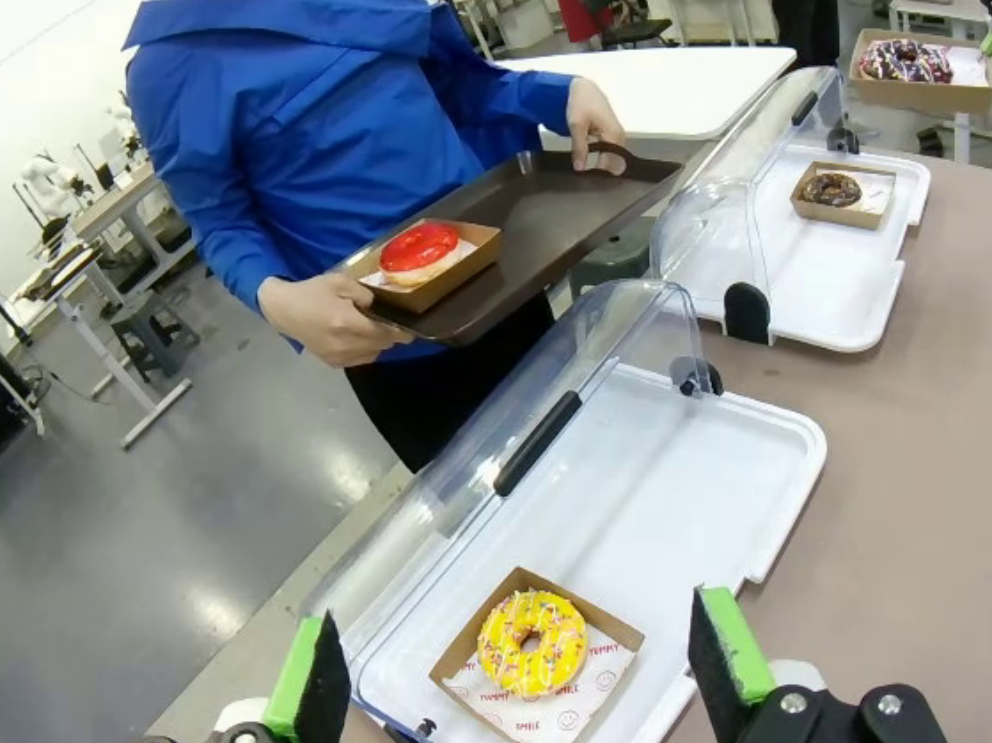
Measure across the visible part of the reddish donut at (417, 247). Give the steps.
True size ≈ 8.6 cm
Edge pixels: (382, 265), (455, 228)
Apparent size = √((455 − 382)² + (265 − 228)²) = 82 px
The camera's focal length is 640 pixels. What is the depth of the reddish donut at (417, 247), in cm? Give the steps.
Distance = focal length × true size ÷ apparent size = 640 × 8.6 ÷ 82 = 67.1 cm
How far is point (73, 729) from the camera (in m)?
1.769
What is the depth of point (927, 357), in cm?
59.0
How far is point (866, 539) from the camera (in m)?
0.494
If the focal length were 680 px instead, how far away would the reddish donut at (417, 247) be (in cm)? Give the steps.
Distance = focal length × true size ÷ apparent size = 680 × 8.6 ÷ 82 = 71.3 cm
